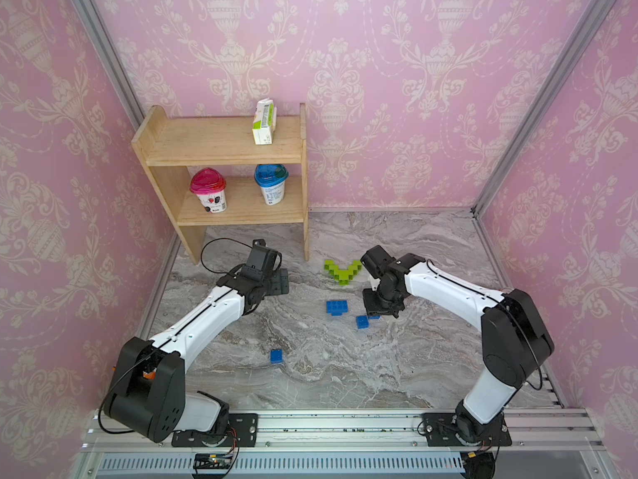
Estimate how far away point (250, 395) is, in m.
0.81
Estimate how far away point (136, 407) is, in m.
0.43
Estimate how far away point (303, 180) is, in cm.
79.6
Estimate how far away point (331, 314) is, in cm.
94.2
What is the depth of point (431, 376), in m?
0.84
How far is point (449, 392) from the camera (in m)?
0.81
